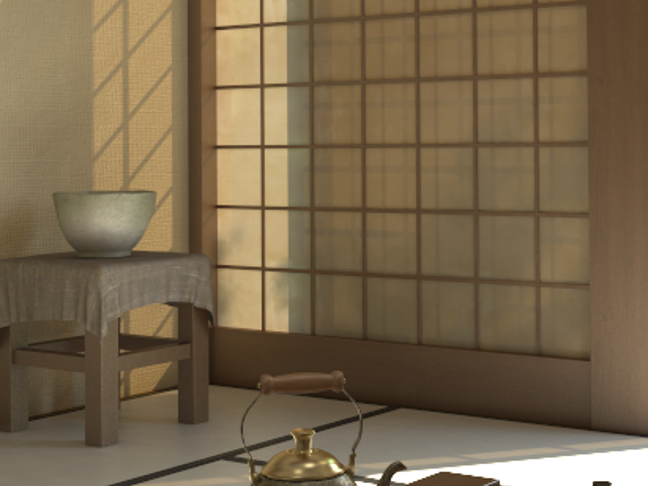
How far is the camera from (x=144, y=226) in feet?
16.1

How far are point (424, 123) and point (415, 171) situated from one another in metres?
0.19

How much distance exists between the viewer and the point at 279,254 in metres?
5.73

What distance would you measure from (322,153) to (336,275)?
19.1 inches

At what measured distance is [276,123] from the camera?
5.70 meters

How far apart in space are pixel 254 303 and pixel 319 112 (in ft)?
2.79

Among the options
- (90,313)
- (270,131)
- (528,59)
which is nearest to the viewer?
(90,313)

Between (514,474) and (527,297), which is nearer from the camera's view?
(514,474)

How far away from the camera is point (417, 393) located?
209 inches

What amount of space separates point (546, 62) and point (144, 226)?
1.53 meters

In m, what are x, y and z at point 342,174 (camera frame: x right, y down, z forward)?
(0.08, -0.27, 5.51)

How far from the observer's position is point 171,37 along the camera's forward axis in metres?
5.77

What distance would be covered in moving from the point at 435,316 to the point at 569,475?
1241 mm

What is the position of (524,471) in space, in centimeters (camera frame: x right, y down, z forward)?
(60, 68, 422)

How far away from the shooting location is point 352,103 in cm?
546

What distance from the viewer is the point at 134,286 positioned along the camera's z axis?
4734 millimetres

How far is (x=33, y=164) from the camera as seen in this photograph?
523 centimetres

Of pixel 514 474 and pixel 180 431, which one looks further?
pixel 180 431

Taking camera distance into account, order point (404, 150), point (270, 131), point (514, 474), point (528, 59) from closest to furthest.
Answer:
point (514, 474) → point (528, 59) → point (404, 150) → point (270, 131)

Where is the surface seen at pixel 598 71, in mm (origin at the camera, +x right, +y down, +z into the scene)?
(937, -583, 4708)

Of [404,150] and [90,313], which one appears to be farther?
[404,150]

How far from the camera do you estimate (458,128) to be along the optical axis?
5.18 m

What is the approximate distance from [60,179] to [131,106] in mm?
466
